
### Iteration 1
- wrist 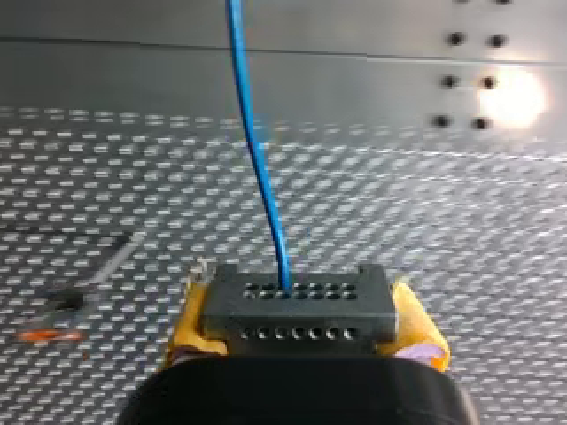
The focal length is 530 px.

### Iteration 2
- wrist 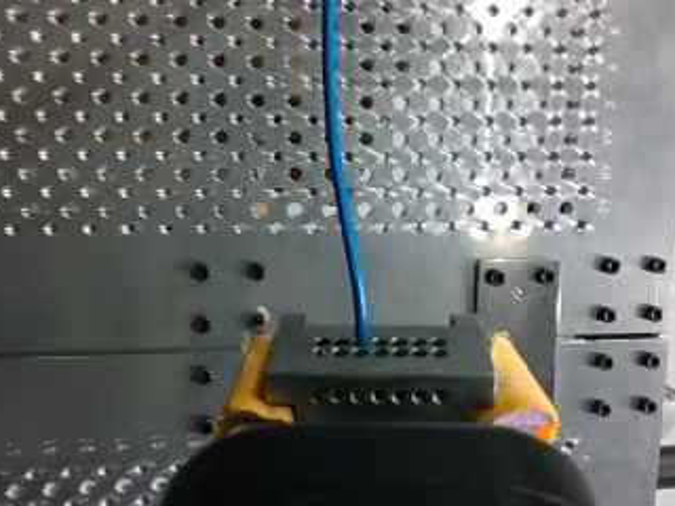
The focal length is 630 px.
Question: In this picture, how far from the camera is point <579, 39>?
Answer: 36.0 cm

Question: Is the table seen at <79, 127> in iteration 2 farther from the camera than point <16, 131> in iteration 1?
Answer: No

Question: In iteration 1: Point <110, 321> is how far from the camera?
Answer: 47.9 cm

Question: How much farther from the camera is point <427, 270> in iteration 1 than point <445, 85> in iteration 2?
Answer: 9.8 cm

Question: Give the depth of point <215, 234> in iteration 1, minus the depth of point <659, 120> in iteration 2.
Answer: 8.4 cm

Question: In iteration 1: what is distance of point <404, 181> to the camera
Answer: 43.4 cm

